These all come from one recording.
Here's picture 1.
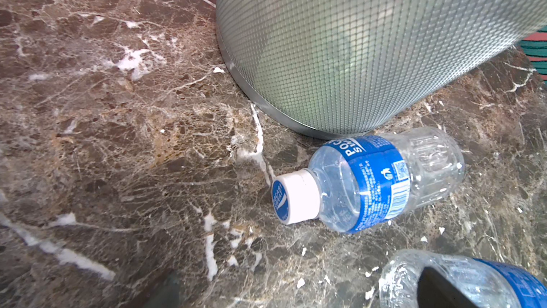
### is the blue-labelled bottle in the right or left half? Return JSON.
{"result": "right"}

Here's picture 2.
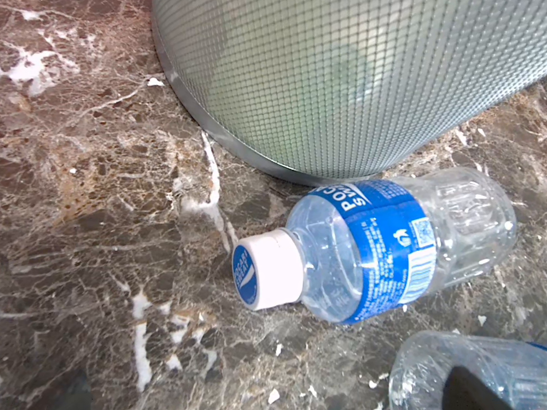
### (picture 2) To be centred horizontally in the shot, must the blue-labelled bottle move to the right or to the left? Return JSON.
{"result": "left"}

